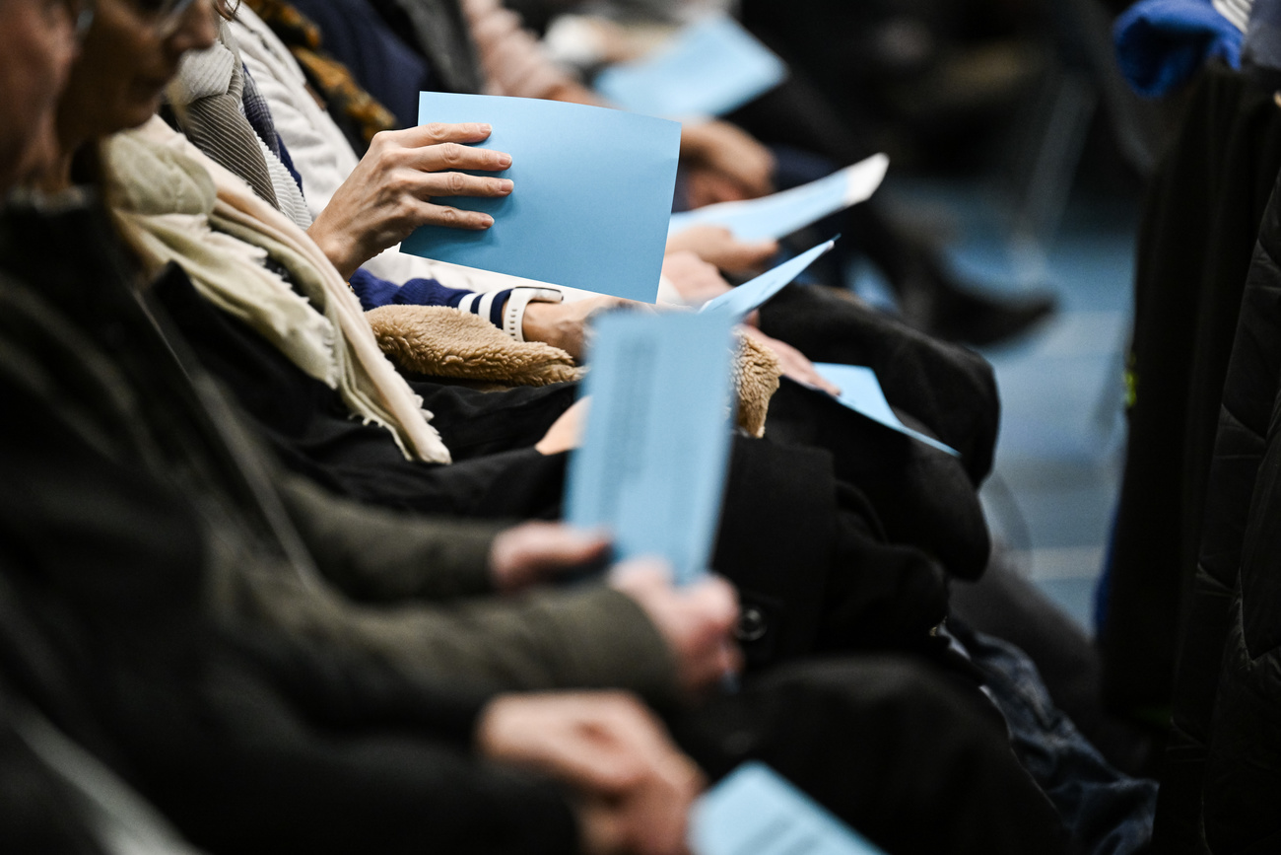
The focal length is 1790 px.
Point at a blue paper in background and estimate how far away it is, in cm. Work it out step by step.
Position in the image: (565, 195)
Edge pixels: (419, 118), (667, 218)
Size in the image = sqrt((667 - 419)**2 + (218 - 118)**2) = 267 px
Actual size ~ 22.1 cm
Depth = focal length * actual size / size in the image = 1790 * 22.1 / 267 = 148.2 cm
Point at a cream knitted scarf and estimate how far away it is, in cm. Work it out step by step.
Position in the image: (244, 287)
Edge pixels: (114, 136), (447, 454)
Size in the image = sqrt((447 - 114)**2 + (454 - 136)**2) = 460 px
Actual size ~ 35.3 cm
Depth = focal length * actual size / size in the image = 1790 * 35.3 / 460 = 137.4 cm
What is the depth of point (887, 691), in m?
1.14
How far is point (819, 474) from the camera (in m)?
1.30
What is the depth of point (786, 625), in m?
1.26
